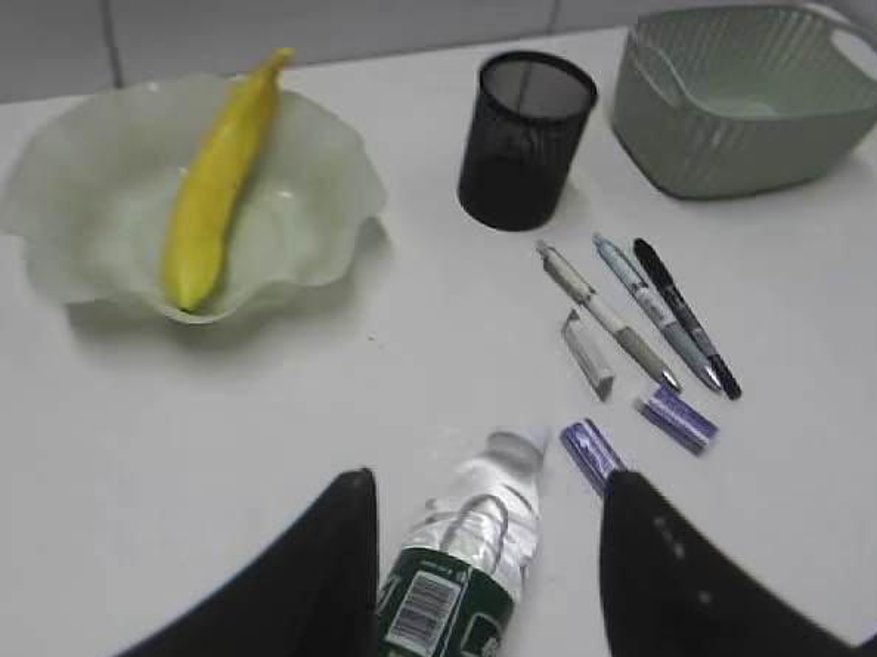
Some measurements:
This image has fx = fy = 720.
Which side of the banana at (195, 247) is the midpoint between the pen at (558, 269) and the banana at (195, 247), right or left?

Right.

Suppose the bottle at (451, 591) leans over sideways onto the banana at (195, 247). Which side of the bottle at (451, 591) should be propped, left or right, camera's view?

Left.

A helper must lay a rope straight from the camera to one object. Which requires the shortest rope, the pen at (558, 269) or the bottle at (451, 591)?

The bottle.

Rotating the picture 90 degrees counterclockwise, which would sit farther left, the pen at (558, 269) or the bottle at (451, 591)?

The pen.

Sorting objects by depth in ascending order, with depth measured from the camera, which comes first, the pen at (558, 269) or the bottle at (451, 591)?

The bottle.

